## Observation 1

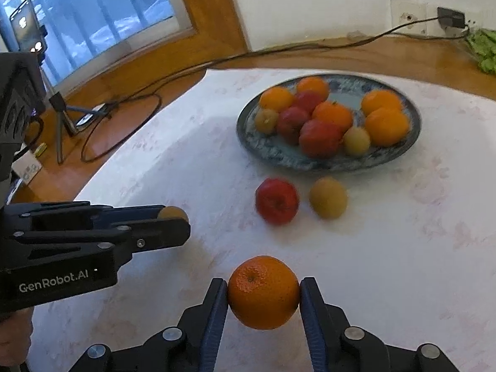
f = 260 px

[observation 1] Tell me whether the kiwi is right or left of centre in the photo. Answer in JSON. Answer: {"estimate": "right"}
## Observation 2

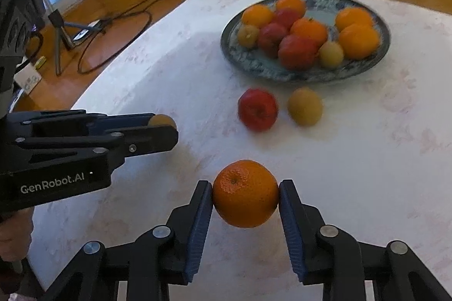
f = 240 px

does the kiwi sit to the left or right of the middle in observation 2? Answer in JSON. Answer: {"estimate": "right"}
